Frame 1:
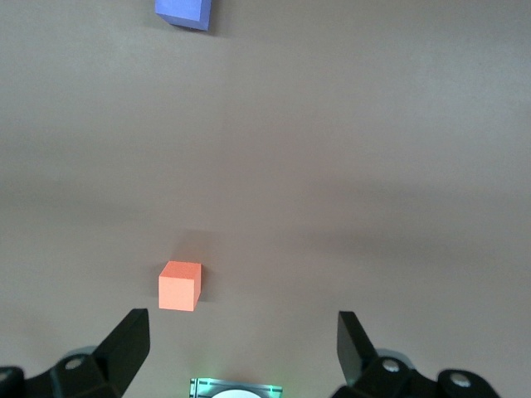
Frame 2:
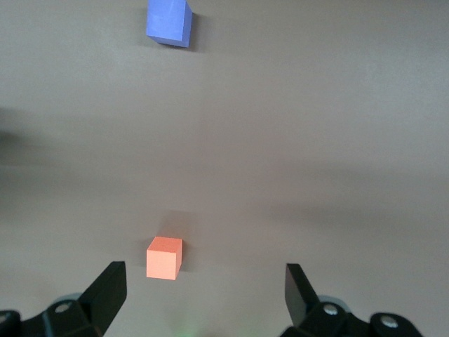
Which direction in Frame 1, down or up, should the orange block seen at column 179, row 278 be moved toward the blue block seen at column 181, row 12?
Up.

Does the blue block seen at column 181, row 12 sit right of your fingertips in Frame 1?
No.

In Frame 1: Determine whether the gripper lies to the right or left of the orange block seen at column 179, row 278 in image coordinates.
Right.

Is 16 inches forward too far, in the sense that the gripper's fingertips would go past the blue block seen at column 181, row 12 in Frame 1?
Yes.

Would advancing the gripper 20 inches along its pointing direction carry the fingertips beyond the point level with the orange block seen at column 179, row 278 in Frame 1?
Yes.

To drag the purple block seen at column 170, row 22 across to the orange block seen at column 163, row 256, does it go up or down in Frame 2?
Down.

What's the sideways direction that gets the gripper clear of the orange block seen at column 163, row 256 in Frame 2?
Right.

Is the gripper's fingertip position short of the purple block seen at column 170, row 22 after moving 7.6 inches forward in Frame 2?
Yes.

